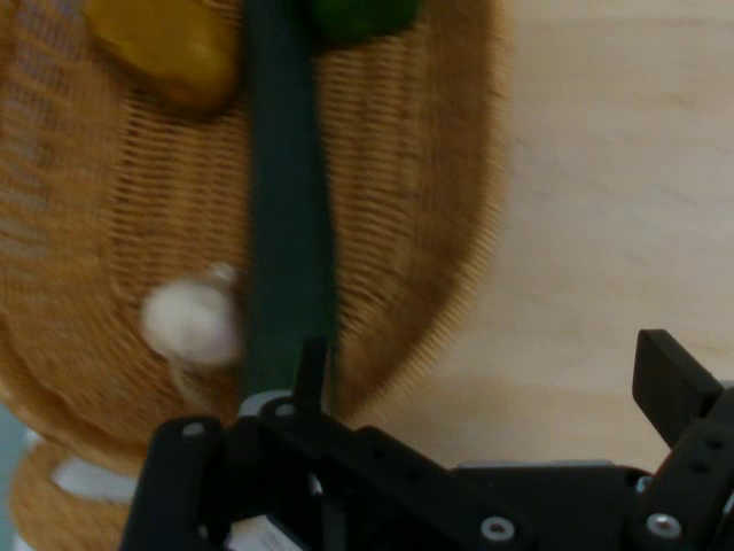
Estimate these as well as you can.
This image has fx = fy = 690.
Query: Tell me the distance from the viewpoint to point (329,326).
Result: about 296 millimetres
Query: For this image, determine the depth of point (392,505).
Result: about 103 millimetres
Query: Depth to point (436,136), please.
Result: about 357 millimetres
Query: Distance from point (329,326) to point (635,140)?
Result: about 180 millimetres
